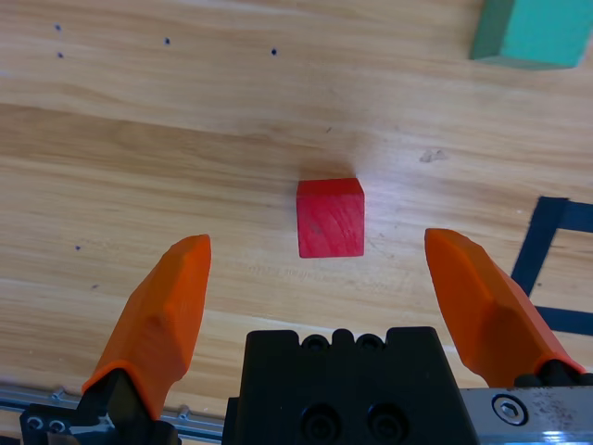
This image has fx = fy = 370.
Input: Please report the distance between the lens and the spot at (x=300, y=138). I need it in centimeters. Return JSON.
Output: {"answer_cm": 24.2}
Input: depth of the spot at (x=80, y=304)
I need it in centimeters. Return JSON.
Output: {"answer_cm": 29.9}
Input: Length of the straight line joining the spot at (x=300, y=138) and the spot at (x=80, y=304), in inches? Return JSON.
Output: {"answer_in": 8.9}
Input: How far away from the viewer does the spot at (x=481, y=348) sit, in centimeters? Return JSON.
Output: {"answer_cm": 10.4}
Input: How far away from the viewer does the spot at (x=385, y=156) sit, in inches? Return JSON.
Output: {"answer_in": 9.5}
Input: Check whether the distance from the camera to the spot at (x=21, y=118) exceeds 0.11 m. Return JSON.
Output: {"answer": true}
